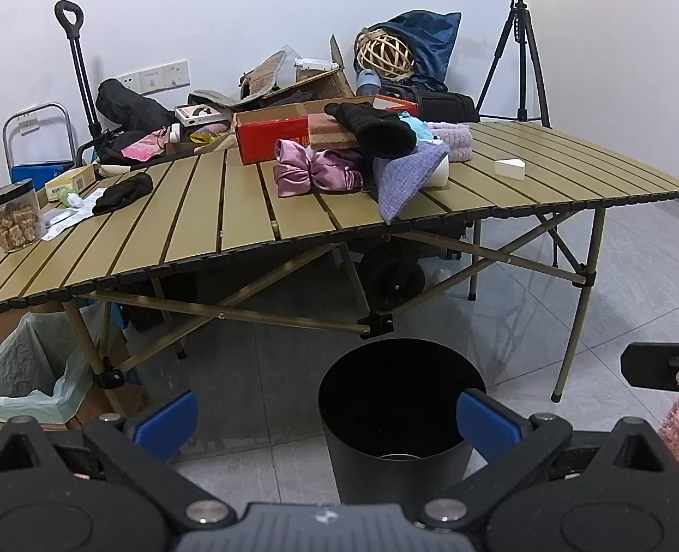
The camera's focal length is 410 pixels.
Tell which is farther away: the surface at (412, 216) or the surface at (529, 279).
the surface at (529, 279)
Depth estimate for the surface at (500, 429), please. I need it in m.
approximately 0.105 metres
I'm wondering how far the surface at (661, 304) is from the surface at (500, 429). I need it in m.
approximately 1.333 metres
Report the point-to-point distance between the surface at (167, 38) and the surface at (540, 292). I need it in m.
approximately 1.478 metres
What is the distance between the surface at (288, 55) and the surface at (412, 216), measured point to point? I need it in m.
approximately 0.921 metres
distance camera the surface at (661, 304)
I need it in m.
approximately 1.002 metres
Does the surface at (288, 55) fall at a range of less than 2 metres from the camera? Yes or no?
yes
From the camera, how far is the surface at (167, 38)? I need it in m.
approximately 1.138 metres
